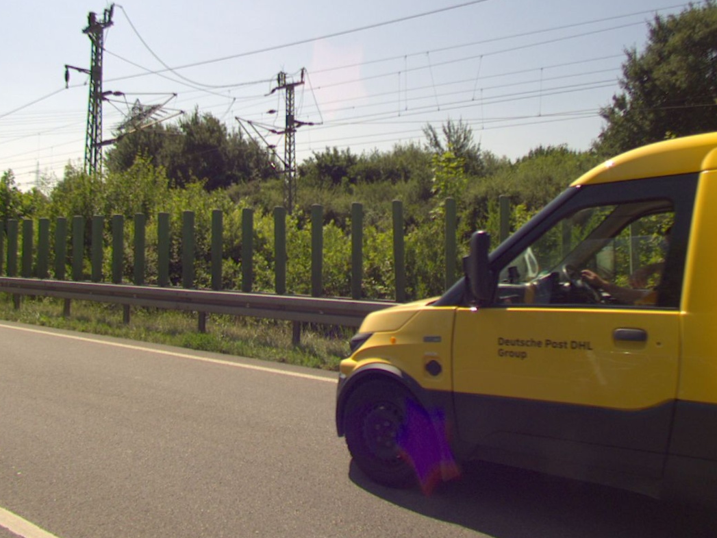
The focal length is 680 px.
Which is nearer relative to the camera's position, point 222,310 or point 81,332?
point 222,310

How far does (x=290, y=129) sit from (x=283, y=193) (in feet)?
30.0

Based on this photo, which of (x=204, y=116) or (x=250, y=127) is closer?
(x=250, y=127)

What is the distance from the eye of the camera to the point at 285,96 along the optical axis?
38.8 metres

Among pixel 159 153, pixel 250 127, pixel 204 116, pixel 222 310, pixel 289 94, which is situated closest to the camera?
pixel 222 310

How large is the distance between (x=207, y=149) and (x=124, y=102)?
99.0 feet

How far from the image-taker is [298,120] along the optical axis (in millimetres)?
38887

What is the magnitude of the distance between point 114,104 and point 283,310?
24.4m

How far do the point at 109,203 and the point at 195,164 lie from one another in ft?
140

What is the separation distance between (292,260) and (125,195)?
7.43 m

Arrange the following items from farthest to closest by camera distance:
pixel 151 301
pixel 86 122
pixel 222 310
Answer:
pixel 86 122 → pixel 151 301 → pixel 222 310

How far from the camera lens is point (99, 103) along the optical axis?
93.3 feet

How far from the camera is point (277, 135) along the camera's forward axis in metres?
38.9

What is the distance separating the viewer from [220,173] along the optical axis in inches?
2354

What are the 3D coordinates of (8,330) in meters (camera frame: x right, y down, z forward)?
(-5.87, 1.00, 11.05)

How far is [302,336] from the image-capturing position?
12.1m

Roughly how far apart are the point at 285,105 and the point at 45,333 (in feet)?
97.7

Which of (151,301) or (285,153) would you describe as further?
(285,153)

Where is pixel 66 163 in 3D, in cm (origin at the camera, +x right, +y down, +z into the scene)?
(-886, -311, 1990)

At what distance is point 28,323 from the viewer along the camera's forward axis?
12.1 m

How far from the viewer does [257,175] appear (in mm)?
58239

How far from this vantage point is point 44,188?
2101cm

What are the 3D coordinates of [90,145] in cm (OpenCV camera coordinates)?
(-1150, -513, 2814)
